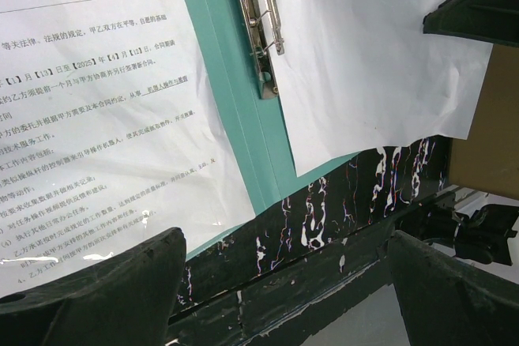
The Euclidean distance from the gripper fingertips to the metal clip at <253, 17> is 21.1 cm.
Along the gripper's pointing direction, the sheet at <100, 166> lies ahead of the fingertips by 8.4 cm.
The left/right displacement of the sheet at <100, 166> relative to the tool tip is 13.0 cm to the left.
